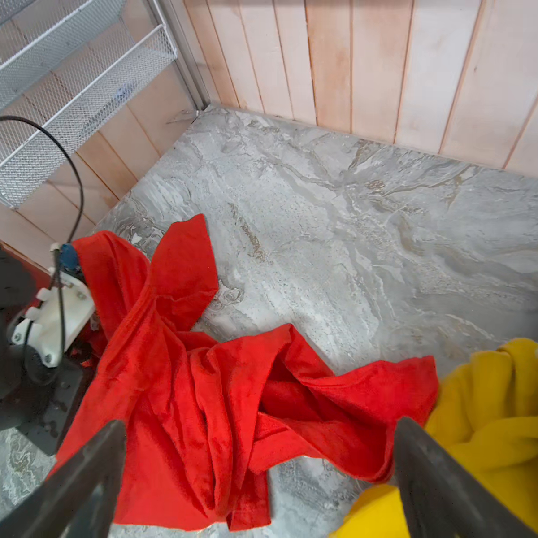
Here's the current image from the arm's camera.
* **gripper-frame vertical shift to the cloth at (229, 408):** down: 14.1 cm
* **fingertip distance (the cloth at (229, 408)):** 18.9 cm
